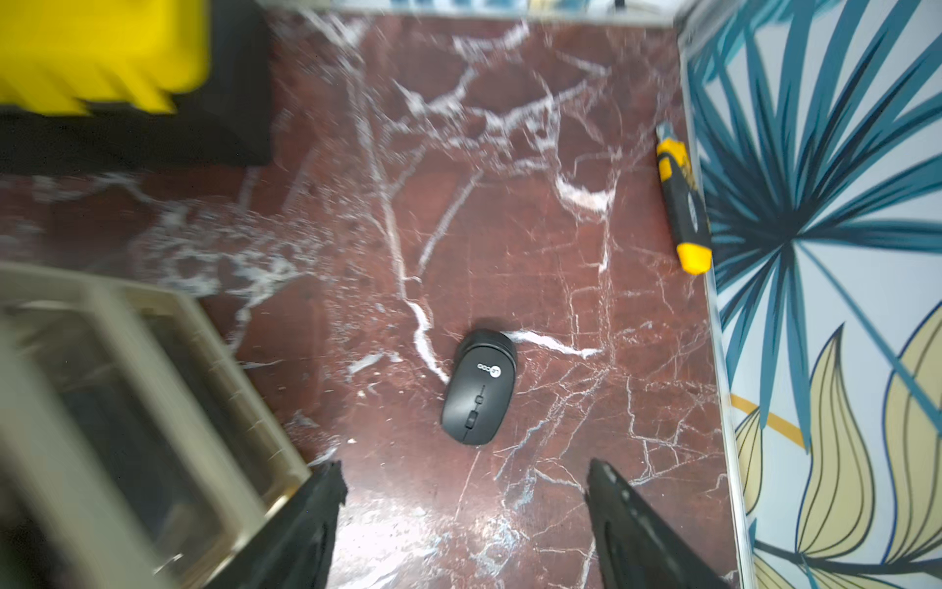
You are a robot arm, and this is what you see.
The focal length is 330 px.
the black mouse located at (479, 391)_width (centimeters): 5.6
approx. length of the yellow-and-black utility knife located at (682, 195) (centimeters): 16.4
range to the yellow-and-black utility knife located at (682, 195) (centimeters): 34.5
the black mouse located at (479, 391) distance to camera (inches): 11.6
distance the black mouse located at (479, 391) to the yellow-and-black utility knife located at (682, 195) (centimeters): 28.2
